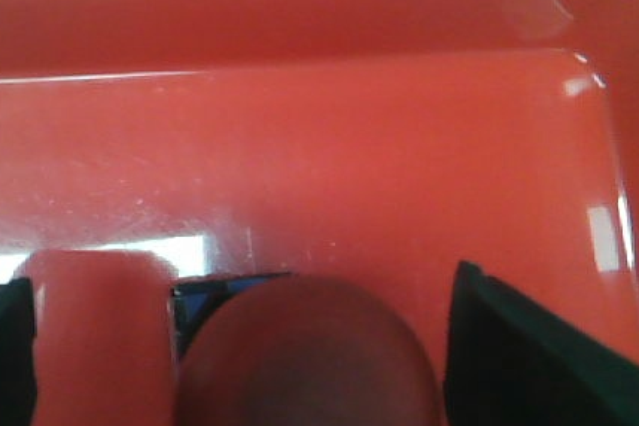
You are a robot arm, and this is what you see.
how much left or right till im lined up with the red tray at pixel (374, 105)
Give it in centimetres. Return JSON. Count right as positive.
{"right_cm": 3.4}
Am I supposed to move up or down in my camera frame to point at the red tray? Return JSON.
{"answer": "up"}
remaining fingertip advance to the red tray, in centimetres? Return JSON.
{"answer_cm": 7.3}
